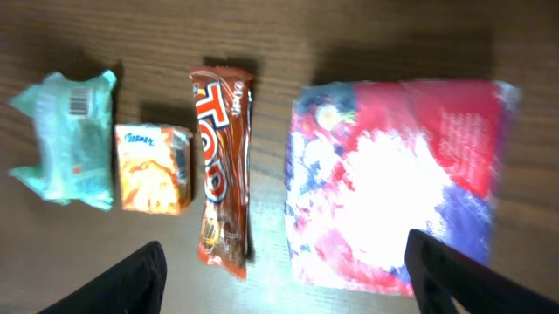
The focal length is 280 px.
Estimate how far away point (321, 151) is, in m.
0.17
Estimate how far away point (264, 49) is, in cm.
21.9
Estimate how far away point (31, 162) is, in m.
0.29
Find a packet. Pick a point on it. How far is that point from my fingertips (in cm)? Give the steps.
Where the fingertips would meet: pixel (276, 259), depth ≈ 9.5 cm
Packet: pixel (220, 83), depth ≈ 20.2 cm
Ahead = object depth − fingertip depth = 20.2 − 9.5 = 10.7 cm
Right of the fingertips ≈ -4.0 cm
Down from the fingertips ≈ -8.7 cm
Distance = √(ahead² + right² + down²) = √(10.7² + (-4.0)² + (-8.7)²) = 14.4 cm
